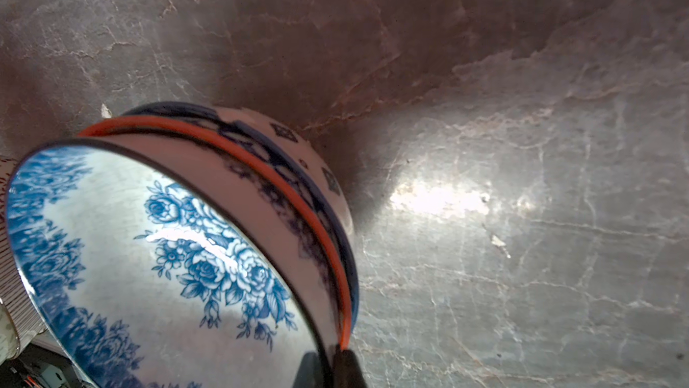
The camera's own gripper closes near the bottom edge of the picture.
Q: lateral offset of the flowered bowl at (x=159, y=273) from the end effector's fingertips. Report lengths in centimeters. Number only. Use signs: + is right.
Answer: -7.4
What's the approach distance from the fingertips to the flowered bowl at (x=159, y=273)? Report lengths in centimeters. Number only.
Answer: 5.6
